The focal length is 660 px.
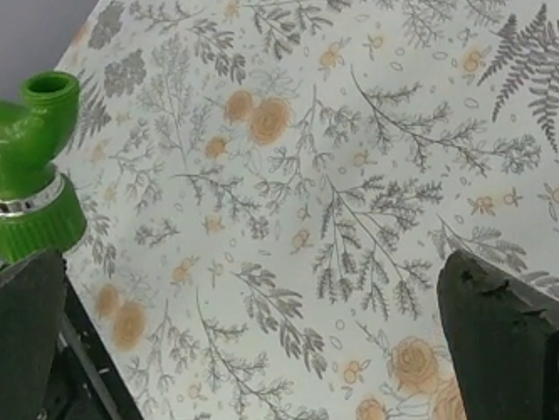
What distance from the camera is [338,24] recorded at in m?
0.496

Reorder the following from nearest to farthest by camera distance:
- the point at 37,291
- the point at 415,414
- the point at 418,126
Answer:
the point at 37,291, the point at 415,414, the point at 418,126

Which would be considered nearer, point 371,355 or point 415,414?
point 415,414

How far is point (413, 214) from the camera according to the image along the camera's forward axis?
407 mm

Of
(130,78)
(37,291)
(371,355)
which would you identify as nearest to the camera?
(37,291)

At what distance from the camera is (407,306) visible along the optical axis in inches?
15.41

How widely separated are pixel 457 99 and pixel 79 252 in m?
0.375

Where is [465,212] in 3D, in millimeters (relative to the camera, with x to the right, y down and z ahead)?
(108, 1, 387)

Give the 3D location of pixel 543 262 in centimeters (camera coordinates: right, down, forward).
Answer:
(13.9, 2.8, 35.1)

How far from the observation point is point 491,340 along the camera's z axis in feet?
0.396

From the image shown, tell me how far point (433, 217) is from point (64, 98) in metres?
0.247

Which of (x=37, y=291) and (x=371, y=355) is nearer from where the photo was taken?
(x=37, y=291)

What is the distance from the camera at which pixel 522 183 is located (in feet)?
1.218

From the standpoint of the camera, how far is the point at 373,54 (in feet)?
1.529

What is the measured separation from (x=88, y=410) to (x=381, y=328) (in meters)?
0.271

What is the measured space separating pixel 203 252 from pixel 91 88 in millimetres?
281

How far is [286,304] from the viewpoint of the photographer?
447 mm

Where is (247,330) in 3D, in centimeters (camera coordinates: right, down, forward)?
(-2.2, 8.3, 46.0)

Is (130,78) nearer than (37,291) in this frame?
No

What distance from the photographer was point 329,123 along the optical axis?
471 mm

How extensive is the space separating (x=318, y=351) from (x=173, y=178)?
0.705ft

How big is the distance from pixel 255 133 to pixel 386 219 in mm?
145

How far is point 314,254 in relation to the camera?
0.445 metres
